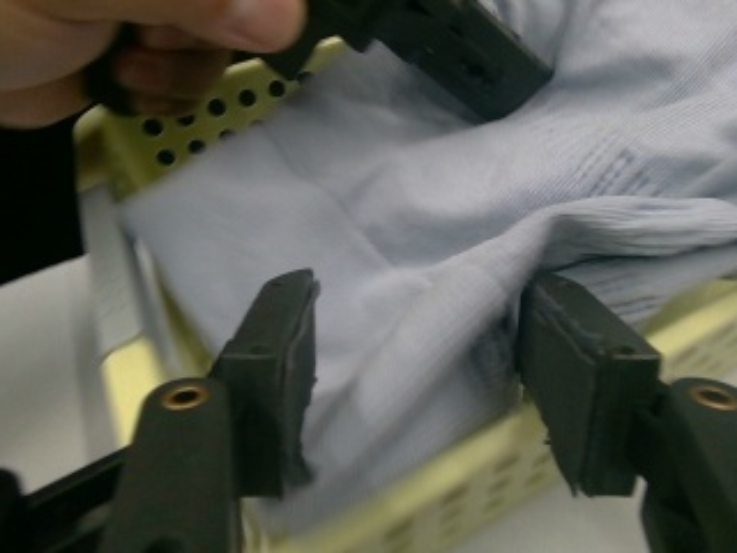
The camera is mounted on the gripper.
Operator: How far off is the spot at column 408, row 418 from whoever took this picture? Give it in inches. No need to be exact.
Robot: It's about 4 inches away.
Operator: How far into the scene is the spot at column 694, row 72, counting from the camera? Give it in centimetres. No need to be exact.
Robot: Its depth is about 14 centimetres.
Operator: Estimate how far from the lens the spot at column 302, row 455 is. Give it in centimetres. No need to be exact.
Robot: Roughly 9 centimetres.
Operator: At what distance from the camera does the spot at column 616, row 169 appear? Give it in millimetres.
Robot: Estimated at 135 millimetres.
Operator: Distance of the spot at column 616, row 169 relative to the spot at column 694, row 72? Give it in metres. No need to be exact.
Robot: The distance is about 0.04 metres.
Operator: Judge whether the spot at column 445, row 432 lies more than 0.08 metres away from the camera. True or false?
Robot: True
